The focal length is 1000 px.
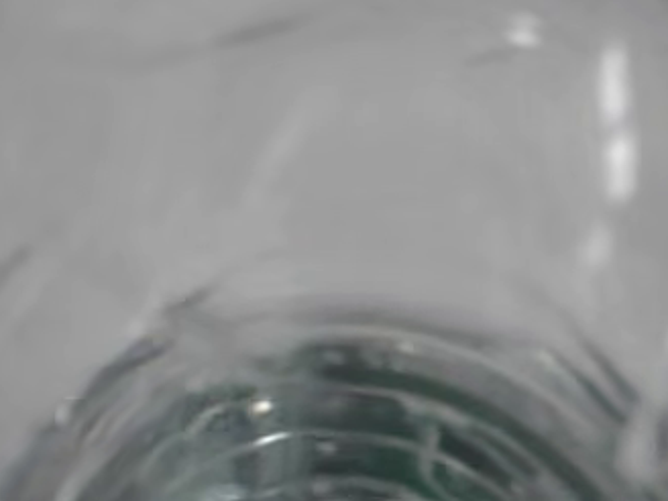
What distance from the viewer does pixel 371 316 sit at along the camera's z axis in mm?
259

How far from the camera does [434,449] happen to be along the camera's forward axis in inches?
7.39

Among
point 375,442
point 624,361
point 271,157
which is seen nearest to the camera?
point 375,442

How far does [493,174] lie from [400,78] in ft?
0.197

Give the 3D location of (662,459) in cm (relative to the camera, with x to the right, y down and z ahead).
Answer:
(7.4, 4.7, 22.5)

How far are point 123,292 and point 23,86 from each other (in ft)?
0.420

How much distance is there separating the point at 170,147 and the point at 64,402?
0.117m

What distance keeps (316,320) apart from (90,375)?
5.7 cm

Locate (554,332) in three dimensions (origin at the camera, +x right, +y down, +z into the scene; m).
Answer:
(0.058, 0.022, 0.262)

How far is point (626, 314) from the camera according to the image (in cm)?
27.2

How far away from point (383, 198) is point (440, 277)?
1.54 inches

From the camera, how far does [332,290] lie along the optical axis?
267 millimetres

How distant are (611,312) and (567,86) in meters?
0.126

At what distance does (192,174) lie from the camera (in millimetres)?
313

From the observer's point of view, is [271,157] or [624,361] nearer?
[624,361]

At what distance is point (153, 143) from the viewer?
0.327m

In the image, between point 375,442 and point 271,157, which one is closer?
point 375,442

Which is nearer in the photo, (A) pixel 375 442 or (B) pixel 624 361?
(A) pixel 375 442

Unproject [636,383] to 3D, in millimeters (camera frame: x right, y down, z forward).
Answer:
(75, 33, 248)

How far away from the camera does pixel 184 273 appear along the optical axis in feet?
0.892

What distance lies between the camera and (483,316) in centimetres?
26.5

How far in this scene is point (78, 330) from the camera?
252 millimetres

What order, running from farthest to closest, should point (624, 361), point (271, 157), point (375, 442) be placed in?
point (271, 157)
point (624, 361)
point (375, 442)
